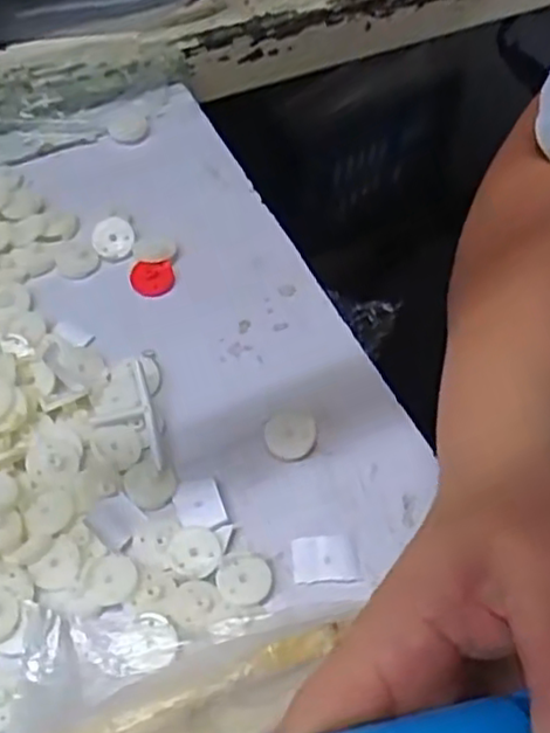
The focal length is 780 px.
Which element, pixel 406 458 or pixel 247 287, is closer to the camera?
pixel 406 458

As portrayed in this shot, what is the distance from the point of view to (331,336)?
0.407 meters

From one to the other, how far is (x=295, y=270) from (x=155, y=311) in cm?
8.0

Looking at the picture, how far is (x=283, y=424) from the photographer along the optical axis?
0.367 metres

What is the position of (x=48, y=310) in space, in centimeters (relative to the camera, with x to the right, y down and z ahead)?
(-11.8, -2.8, 40.4)

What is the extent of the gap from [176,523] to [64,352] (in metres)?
0.107

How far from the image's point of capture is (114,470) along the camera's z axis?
0.343 metres

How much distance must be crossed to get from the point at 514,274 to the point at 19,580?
23.7 centimetres

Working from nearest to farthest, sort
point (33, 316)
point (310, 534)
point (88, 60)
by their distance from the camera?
1. point (310, 534)
2. point (33, 316)
3. point (88, 60)

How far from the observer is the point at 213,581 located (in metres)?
0.321

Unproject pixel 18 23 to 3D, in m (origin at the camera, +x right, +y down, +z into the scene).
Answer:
(-0.159, -0.209, 0.500)

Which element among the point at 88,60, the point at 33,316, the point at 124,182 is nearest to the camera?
the point at 33,316

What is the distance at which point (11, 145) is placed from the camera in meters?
0.476

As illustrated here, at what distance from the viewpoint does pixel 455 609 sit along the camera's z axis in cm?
18.6

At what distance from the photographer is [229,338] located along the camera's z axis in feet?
1.315

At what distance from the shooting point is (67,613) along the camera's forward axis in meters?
0.305

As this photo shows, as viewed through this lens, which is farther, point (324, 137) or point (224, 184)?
point (324, 137)

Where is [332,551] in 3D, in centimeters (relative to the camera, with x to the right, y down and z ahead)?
(2.5, 8.1, 33.3)

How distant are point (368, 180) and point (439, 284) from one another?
212mm

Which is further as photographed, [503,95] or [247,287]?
[503,95]

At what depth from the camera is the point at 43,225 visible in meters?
0.434

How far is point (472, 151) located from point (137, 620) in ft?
3.132

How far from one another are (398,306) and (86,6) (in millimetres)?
498
